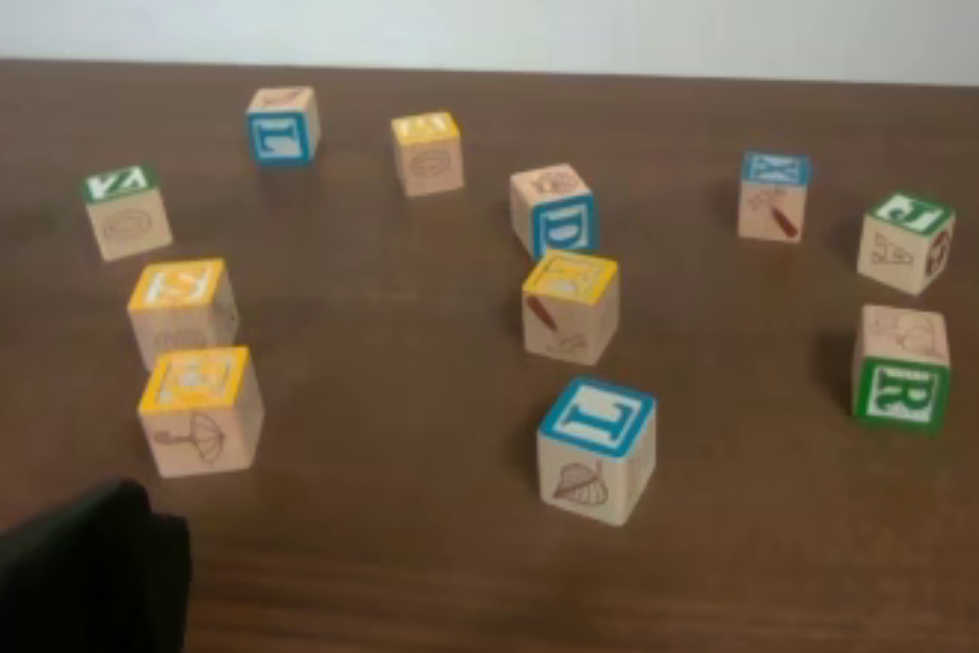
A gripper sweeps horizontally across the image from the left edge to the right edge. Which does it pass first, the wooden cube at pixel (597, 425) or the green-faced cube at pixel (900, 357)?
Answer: the wooden cube
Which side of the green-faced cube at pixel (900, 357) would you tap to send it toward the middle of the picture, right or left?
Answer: right
